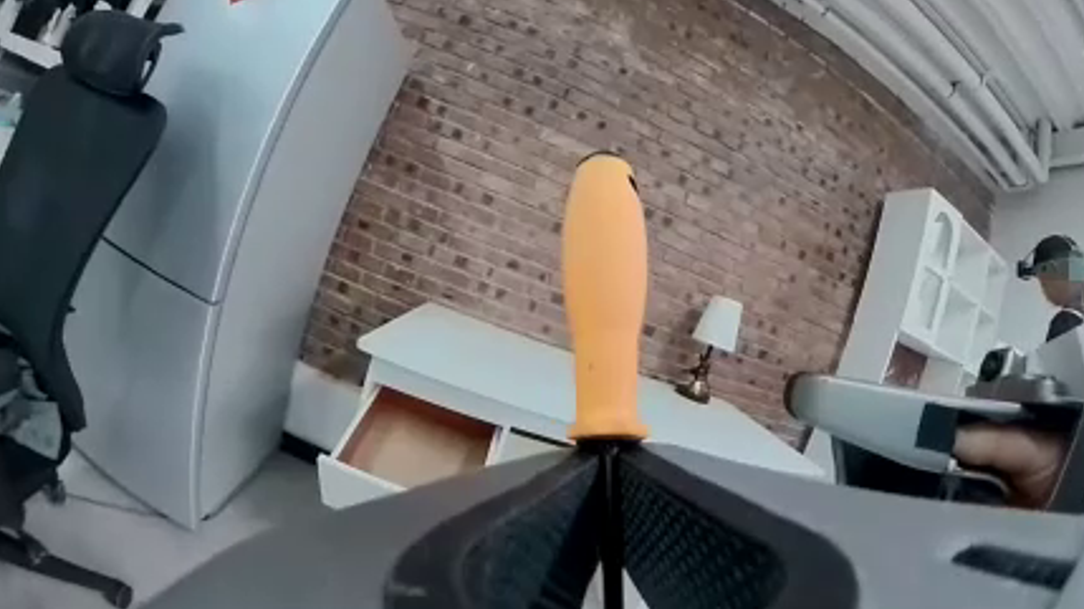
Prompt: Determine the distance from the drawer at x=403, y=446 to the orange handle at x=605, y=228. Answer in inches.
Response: Roughly 36.4 inches

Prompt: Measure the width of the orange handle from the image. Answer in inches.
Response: Roughly 0.9 inches

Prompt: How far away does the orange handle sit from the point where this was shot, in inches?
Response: Roughly 4.5 inches

